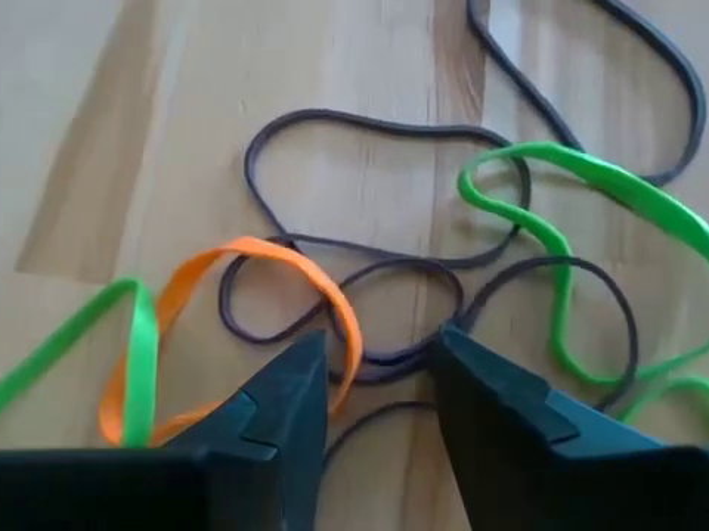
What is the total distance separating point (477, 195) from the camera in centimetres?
11.2

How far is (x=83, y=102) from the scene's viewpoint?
140 mm

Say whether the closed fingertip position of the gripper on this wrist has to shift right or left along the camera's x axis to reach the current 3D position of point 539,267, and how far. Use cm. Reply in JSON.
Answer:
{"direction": "right", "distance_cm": 3.6}

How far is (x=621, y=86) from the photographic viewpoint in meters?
0.120

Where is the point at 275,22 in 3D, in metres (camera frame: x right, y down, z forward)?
(-0.023, -0.070, 0.138)

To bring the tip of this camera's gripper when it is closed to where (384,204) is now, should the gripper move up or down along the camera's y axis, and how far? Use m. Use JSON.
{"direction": "up", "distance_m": 0.034}

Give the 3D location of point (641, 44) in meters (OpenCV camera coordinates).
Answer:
(0.073, -0.056, 0.122)

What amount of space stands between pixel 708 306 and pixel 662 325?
1.1cm

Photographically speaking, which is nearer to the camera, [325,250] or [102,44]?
[325,250]

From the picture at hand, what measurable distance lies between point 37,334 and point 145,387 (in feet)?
0.127

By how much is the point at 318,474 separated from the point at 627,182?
0.093 m

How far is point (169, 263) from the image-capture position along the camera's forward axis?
0.125 metres

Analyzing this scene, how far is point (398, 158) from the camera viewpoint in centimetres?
12.3

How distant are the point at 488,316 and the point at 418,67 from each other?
6.9cm

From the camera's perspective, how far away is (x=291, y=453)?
6.0 centimetres

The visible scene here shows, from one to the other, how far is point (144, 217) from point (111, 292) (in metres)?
0.022

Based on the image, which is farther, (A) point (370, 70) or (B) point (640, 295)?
(A) point (370, 70)

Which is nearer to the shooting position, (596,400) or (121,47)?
(596,400)

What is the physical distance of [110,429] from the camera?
11.5cm

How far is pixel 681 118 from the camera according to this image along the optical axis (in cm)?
11.7

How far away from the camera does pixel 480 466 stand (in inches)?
3.10

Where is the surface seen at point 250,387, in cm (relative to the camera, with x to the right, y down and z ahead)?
(-1.6, 1.9, 7.3)

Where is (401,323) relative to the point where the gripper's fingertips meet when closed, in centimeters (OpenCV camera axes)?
(0.3, -0.5, 0.4)

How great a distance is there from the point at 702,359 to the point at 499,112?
0.073 m

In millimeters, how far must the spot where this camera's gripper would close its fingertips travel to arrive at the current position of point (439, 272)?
22
